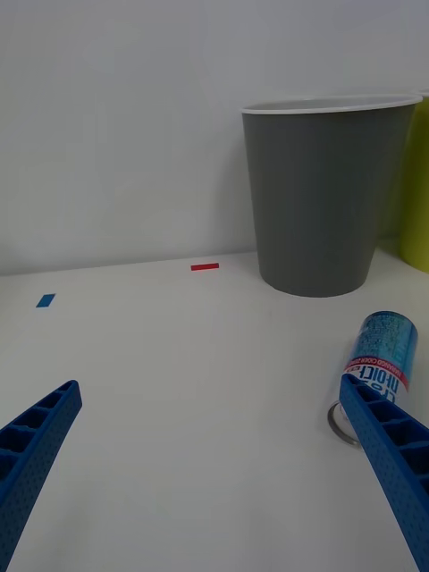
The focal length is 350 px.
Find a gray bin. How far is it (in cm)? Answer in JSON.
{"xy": [319, 189], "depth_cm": 39.1}
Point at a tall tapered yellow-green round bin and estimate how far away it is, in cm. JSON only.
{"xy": [415, 233], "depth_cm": 50.4}
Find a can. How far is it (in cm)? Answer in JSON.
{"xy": [383, 352], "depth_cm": 29.6}
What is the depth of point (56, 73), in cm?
47.7
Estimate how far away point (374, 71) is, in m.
0.497
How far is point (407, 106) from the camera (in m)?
0.359
